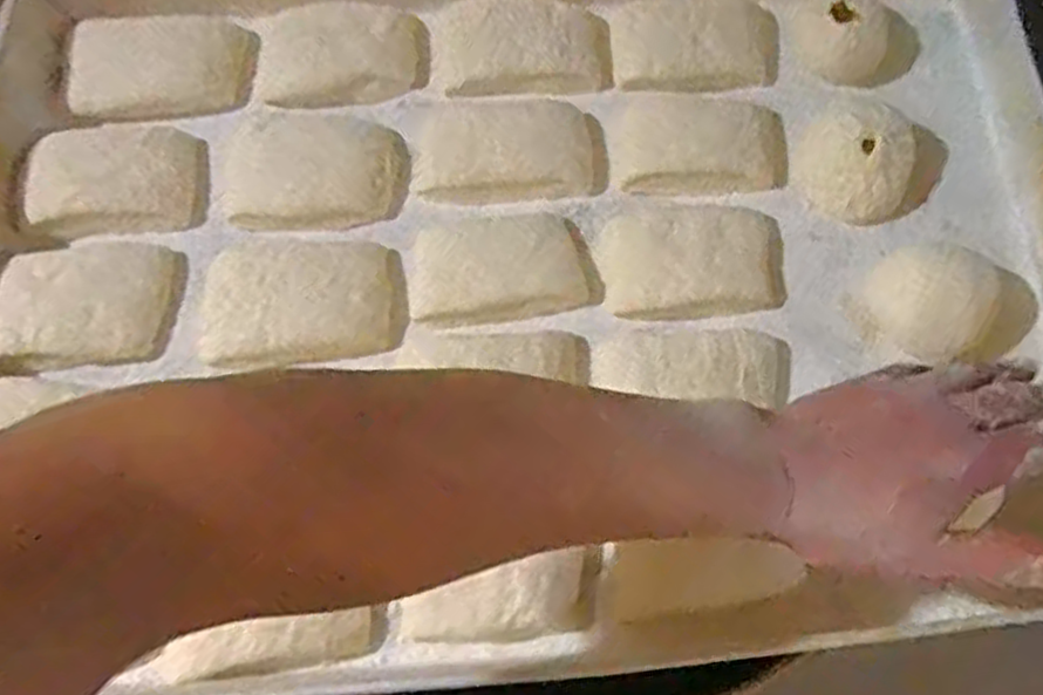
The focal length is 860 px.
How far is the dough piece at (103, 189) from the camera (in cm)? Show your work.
Opposite edges: (20, 188), (209, 174)
Real size ≈ 11.6 cm
Apparent size = sqrt((209 - 20)^2 + (188 - 174)^2) = 190 px
Distance from the camera = focal length * real size / apparent size = 860 * 11.6 / 190 = 52.5 cm
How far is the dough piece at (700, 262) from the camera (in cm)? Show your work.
Opposite edges: (595, 266), (783, 256)
Real size ≈ 11.0 cm
Apparent size = sqrt((783 - 595)^2 + (266 - 256)^2) = 188 px
Distance from the camera = focal length * real size / apparent size = 860 * 11.0 / 188 = 50.3 cm
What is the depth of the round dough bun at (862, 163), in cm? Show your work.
Opposite edges: (790, 163), (917, 163)
Real size ≈ 7.7 cm
Apparent size = 917 - 790 = 127 px
Distance from the camera = focal length * real size / apparent size = 860 * 7.7 / 127 = 52.1 cm
